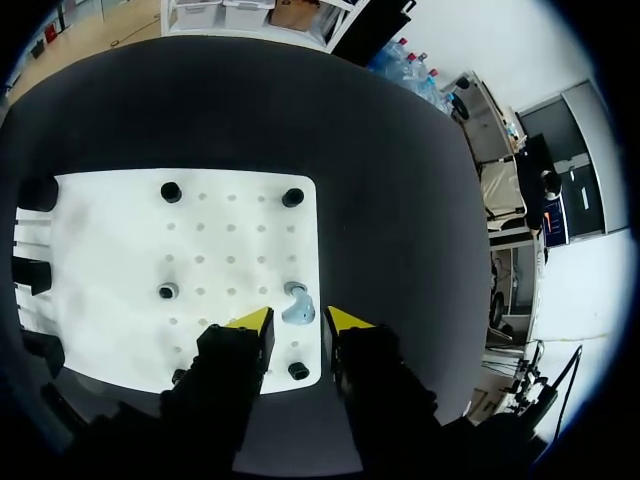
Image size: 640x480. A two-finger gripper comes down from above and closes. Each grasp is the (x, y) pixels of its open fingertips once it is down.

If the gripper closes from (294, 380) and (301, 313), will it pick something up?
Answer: No

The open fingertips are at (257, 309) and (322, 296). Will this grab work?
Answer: Yes

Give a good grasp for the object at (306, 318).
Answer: [[261, 292], [317, 304]]

